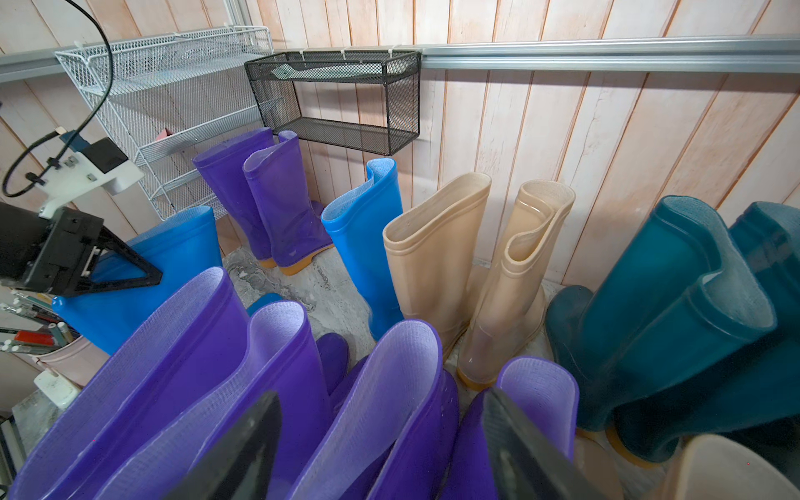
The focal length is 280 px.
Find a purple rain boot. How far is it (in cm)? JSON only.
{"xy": [273, 165], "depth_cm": 50.6}
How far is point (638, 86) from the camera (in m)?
0.386
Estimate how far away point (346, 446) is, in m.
0.164
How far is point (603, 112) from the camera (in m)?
0.421
